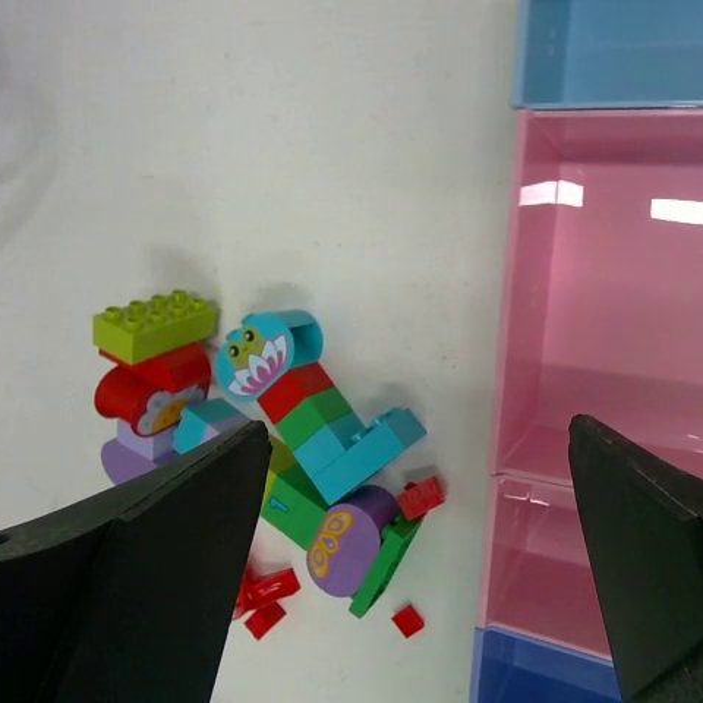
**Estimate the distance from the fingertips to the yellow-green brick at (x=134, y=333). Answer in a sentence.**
The yellow-green brick at (x=134, y=333) is located 9 in from the end effector's fingertips.

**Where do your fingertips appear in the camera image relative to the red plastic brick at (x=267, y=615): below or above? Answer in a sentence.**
The fingertips appear above the red plastic brick at (x=267, y=615) in the camera image.

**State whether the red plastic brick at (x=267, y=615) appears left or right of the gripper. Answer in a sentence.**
Relative to the gripper, the red plastic brick at (x=267, y=615) is on the left.

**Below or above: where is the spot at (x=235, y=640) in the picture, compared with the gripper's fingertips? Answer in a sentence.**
In the picture, the spot at (x=235, y=640) is below the gripper's fingertips.

